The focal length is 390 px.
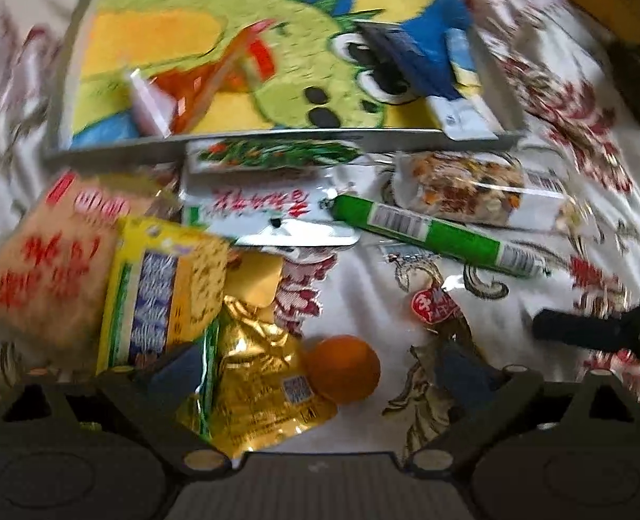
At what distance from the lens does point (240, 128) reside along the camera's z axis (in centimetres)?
25.1

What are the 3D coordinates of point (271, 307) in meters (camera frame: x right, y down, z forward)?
(-0.025, 0.024, 0.198)

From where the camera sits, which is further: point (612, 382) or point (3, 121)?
point (3, 121)

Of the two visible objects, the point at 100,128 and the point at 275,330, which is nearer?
the point at 275,330

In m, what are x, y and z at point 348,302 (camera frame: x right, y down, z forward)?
(0.015, 0.023, 0.211)

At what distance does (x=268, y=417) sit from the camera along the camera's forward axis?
169 mm

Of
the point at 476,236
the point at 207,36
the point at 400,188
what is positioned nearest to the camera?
the point at 476,236

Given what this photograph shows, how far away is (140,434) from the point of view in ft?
0.217

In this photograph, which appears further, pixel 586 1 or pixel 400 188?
pixel 586 1

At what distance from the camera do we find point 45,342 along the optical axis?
0.458 ft

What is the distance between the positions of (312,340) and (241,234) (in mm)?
66

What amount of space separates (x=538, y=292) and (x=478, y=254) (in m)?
0.046

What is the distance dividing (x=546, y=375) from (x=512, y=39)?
36.5 cm

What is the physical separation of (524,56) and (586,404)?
1.342 feet

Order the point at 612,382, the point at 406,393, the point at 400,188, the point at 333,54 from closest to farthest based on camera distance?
1. the point at 612,382
2. the point at 406,393
3. the point at 400,188
4. the point at 333,54

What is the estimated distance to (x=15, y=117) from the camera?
7.84 inches

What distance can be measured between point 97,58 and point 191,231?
194 mm

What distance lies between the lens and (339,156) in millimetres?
212

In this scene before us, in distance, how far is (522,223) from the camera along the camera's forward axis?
236 mm

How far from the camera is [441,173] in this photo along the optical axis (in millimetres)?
234

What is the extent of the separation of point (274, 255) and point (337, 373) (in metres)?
0.070

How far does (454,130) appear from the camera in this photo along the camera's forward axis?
0.810 ft

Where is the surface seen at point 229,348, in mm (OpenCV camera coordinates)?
(-42, 41, 174)
